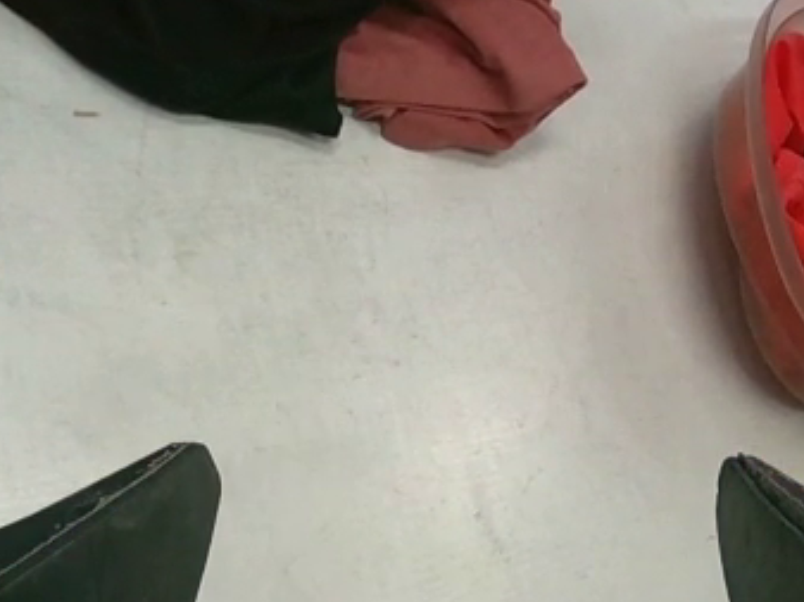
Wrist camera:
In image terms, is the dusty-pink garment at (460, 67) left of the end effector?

yes

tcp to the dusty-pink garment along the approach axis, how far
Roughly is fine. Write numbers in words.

thirty-eight centimetres

